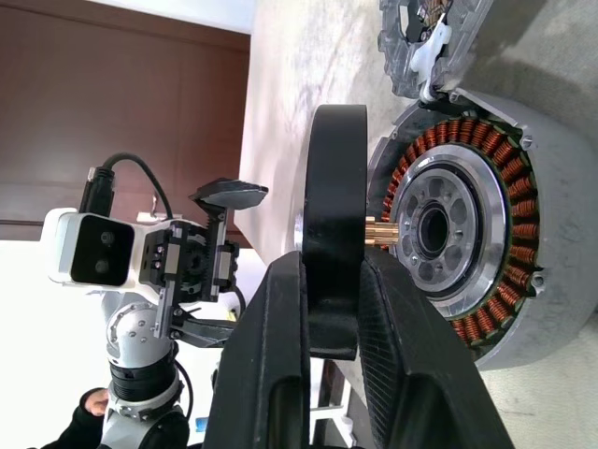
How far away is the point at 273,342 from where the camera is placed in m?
0.063

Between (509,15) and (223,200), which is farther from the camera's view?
(223,200)

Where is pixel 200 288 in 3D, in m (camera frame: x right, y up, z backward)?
(-0.063, -0.044, -0.249)

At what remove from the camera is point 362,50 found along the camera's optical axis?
0.270 meters

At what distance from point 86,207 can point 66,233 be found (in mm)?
36

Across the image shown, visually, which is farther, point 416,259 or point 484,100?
point 416,259

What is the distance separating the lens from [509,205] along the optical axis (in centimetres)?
11.5

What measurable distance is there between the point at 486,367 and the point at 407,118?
102 mm

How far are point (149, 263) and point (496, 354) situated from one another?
0.647ft

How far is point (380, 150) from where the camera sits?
0.596ft

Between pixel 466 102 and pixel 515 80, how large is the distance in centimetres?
2.3

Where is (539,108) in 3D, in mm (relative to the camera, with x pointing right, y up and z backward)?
(86, 40, -128)

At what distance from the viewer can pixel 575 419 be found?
118mm

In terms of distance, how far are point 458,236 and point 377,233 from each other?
4.0 centimetres

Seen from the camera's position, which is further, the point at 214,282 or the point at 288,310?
the point at 214,282

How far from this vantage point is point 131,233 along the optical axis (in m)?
0.233

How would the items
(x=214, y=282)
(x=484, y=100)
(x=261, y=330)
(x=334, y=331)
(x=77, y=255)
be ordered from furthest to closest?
(x=214, y=282)
(x=77, y=255)
(x=484, y=100)
(x=334, y=331)
(x=261, y=330)

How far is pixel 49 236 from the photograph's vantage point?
0.671 ft

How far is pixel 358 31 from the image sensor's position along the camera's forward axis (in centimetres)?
27.7

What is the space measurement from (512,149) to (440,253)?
0.047m

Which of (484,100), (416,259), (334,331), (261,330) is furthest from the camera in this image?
(416,259)

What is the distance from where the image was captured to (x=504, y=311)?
11.5 cm

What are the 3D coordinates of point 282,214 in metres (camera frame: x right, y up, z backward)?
(-0.013, 0.010, -0.441)
